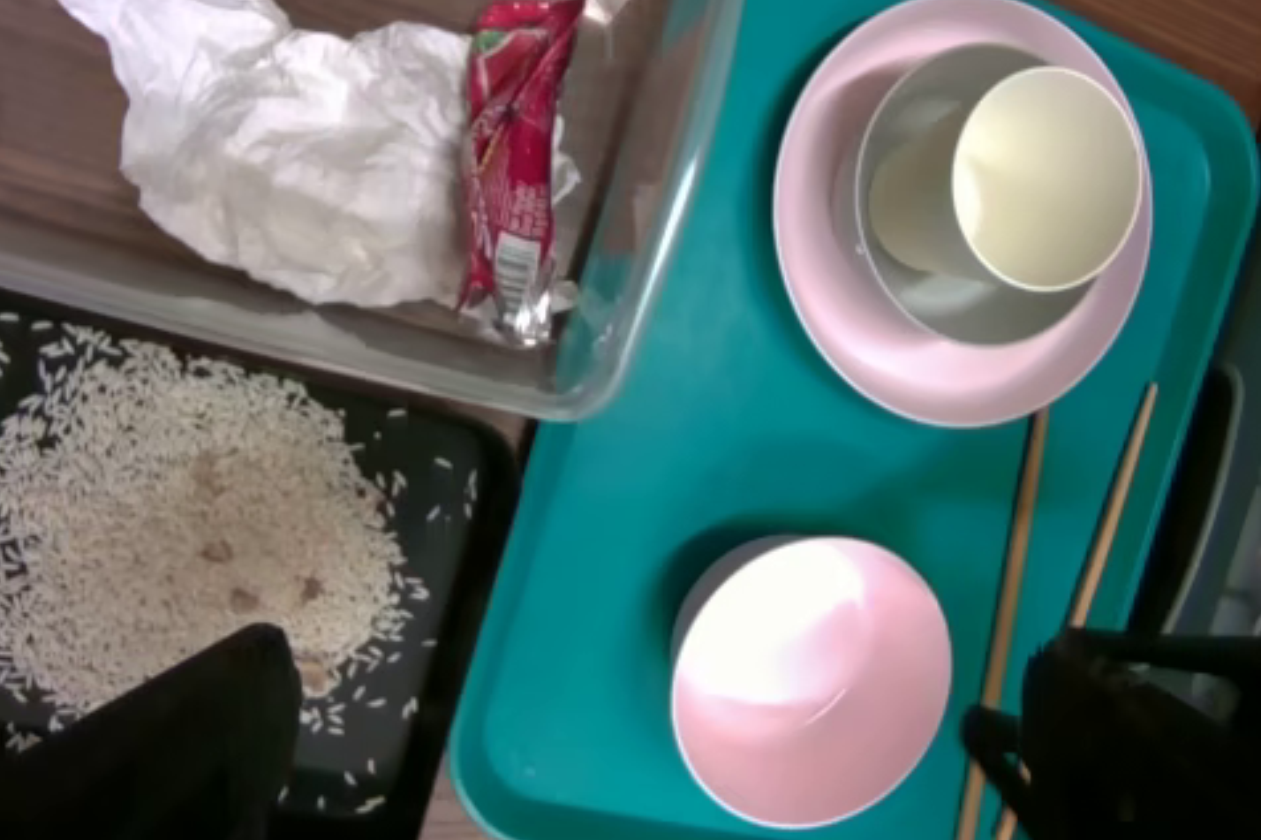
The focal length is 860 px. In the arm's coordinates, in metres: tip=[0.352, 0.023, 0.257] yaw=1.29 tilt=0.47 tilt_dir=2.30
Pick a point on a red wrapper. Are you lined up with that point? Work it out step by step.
Red wrapper: pixel (523, 33)
Where the gripper would land: (494, 410)
Error right in the image ≈ 0.010 m
Error up in the image ≈ 0.143 m
Image right, in the arm's axes = (cos(yaw), sin(yaw)) = (cos(1.29), sin(1.29)) = (0.277, 0.961)
Image up, in the arm's axes = (-sin(yaw), cos(yaw)) = (-0.961, 0.277)
Move = error right * image right + error up * image up = 0.010 * (0.277, 0.961) + 0.143 * (-0.961, 0.277) = (-0.135, 0.049) m
Target = tip + move = (0.352, 0.023) + (-0.135, 0.049) = (0.217, 0.072) m
Length of the move = sqrt((-0.135)^2 + 0.049^2) = 0.144 m
Lined up (within 0.02 m)? 0.144 >= 0.02, so no
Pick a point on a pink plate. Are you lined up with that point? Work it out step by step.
Pink plate: pixel (955, 382)
Where the gripper would land: (494, 410)
Error right in the image ≈ 0.207 m
Error up in the image ≈ 0.009 m
Image right, in the arm's axes = (cos(yaw), sin(yaw)) = (cos(1.29), sin(1.29)) = (0.277, 0.961)
Image up, in the arm's axes = (-sin(yaw), cos(yaw)) = (-0.961, 0.277)
Move = error right * image right + error up * image up = 0.207 * (0.277, 0.961) + 0.009 * (-0.961, 0.277) = (0.049, 0.201) m
Target = tip + move = (0.352, 0.023) + (0.049, 0.201) = (0.401, 0.224) m
Length of the move = sqrt(0.049^2 + 0.201^2) = 0.207 m
Lined up (within 0.02 m)? 0.207 >= 0.02, so no
